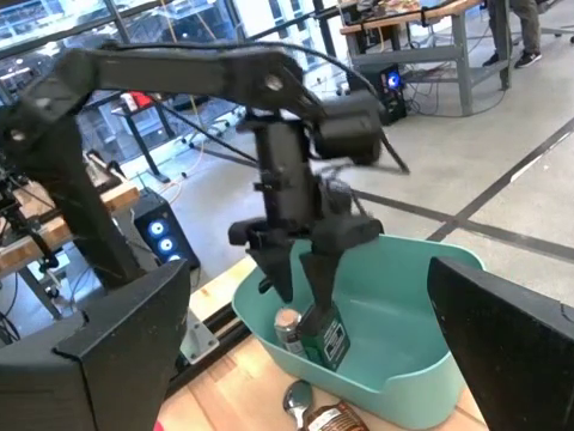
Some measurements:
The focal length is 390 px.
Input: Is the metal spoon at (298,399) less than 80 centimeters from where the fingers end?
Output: yep
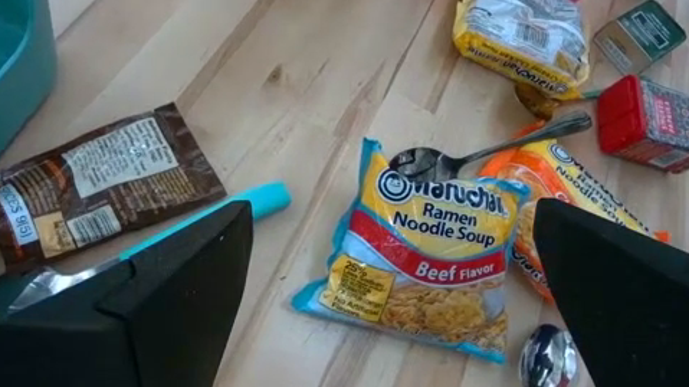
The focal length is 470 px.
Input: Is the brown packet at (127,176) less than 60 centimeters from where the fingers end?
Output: yep
